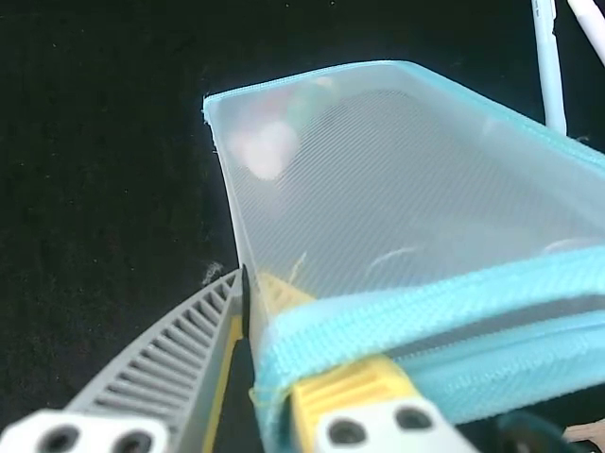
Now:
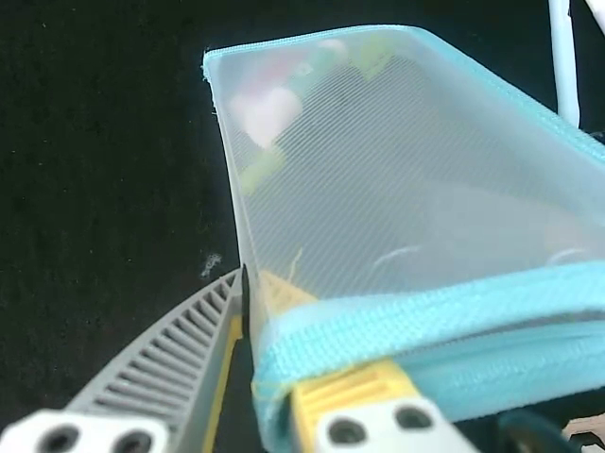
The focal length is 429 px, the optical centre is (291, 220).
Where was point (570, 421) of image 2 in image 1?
[567, 428]
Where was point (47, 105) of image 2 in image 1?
[56, 121]
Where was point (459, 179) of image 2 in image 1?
[448, 185]
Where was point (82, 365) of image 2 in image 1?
[85, 373]
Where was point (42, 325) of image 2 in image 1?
[46, 333]
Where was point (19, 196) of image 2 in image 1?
[27, 208]
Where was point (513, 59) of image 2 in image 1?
[501, 75]
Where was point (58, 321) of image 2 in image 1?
[62, 329]
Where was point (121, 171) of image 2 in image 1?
[125, 183]
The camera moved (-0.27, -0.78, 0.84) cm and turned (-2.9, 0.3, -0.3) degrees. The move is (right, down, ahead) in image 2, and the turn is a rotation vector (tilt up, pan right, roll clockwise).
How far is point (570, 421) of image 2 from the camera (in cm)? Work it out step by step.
In image 1: (567, 428)
Lens distortion: small
Without the rotation = (567, 428) rotated by (2.9, -0.3, 0.3) degrees = (557, 403)
Shift in y = 403 − 421 = -18 px
Pixels from centre = 403 − 220 = 183 px
Depth = (focal length × move down − pixels from centre × move ahead) / shift = (429 × (-0.78) − 183 × 0.84) / (-18) = (-334.62 − 153.72) / (-18) = -488.34 / (-18) = 27.1 cm
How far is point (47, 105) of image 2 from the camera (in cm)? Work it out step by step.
In image 1: (56, 121)
Lens distortion: small
Without the rotation = (56, 121) rotated by (2.9, -0.3, 0.3) degrees = (51, 96)
Shift in y = 96 − 105 = -9 px, too small to triangulate
Depth by eye ≈ 25.8 cm
